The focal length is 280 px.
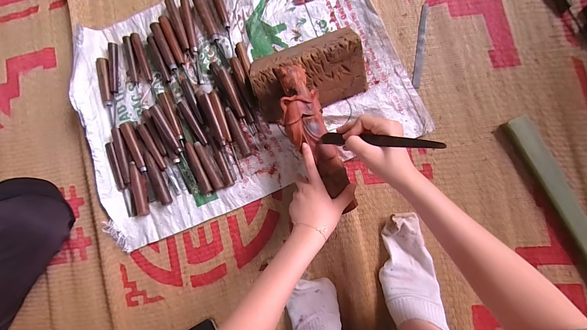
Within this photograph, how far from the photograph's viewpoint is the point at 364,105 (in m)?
0.52

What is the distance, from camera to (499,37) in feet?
1.67

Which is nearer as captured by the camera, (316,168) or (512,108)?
(316,168)

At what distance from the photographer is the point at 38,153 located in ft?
2.07

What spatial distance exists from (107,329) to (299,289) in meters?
0.44

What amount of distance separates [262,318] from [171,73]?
0.51 meters

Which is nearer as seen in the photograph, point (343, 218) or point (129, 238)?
point (343, 218)

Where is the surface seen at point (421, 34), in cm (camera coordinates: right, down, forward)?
(24.7, -25.2, 53.1)

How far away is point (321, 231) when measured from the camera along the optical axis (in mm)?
400

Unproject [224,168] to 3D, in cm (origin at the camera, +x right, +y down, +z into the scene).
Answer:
(-14.1, 0.8, 56.2)

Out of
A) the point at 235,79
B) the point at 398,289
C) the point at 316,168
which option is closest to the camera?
the point at 316,168

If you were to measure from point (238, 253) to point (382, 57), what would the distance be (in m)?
0.48

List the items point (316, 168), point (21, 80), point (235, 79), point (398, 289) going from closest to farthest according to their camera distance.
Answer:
point (316, 168) < point (398, 289) < point (235, 79) < point (21, 80)

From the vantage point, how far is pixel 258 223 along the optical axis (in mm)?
558

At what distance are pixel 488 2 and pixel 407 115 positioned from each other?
0.26 m

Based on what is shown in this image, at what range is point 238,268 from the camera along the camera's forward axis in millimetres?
559

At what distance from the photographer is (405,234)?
0.50 meters

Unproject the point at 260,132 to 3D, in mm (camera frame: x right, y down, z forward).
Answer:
(-66, -66, 560)

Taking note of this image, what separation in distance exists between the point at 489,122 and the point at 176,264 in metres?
0.67

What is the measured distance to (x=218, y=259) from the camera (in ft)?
1.85

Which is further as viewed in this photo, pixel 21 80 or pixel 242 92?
pixel 21 80

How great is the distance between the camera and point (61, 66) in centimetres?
64.4

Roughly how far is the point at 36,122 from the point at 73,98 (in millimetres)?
180
